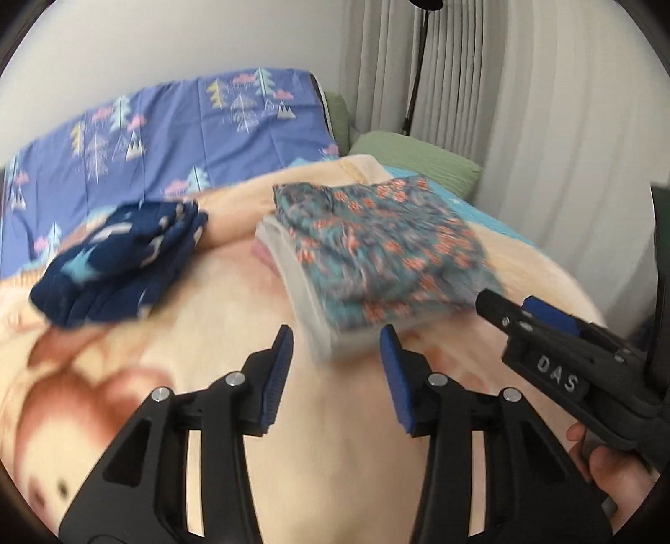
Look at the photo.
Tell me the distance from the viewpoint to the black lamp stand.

around 836 millimeters

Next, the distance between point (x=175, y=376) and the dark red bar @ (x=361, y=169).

not found

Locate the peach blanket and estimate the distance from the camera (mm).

(x=201, y=335), 215 millimeters

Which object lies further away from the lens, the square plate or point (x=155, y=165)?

can't see any square plate

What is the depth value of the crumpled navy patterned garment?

around 184 millimeters

